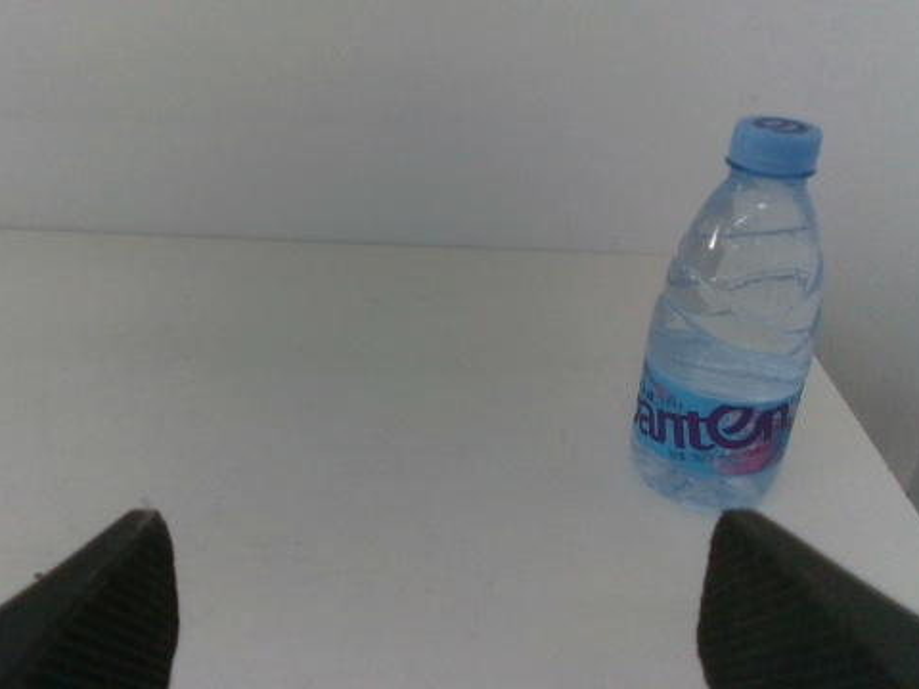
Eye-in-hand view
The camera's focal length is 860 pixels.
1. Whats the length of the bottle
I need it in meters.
0.166
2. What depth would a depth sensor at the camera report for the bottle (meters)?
0.344
